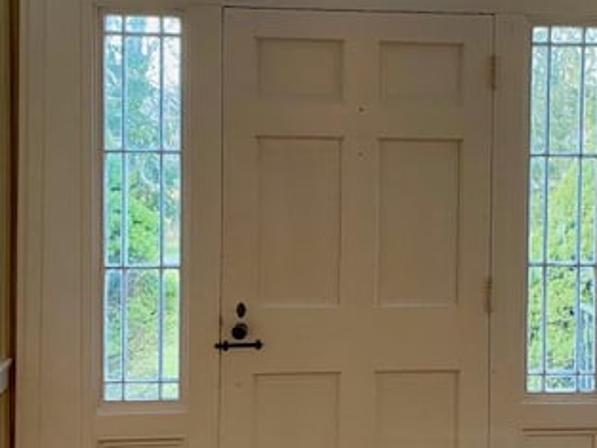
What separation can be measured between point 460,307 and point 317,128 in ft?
2.43

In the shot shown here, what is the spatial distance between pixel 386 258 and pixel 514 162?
517mm

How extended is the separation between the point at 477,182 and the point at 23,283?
1447mm

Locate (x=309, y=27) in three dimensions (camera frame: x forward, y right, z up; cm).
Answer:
(273, 4, 62)

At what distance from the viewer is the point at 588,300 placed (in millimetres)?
2761

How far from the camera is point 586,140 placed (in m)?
2.73

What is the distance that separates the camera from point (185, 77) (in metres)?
2.76

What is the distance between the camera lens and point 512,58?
2706 mm

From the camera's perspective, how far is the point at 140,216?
2810 millimetres

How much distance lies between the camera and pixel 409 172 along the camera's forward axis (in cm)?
276

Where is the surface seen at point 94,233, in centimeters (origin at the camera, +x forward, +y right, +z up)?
(279, -62, -3)

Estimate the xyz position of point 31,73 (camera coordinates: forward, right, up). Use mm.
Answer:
(2755, -803, 461)

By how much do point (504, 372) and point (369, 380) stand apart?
44 centimetres

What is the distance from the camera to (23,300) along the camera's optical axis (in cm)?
280

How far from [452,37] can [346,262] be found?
800 millimetres

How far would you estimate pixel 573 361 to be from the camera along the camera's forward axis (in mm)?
2782

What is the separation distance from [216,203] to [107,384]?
0.67 meters

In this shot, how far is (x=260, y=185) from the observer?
2.79 m
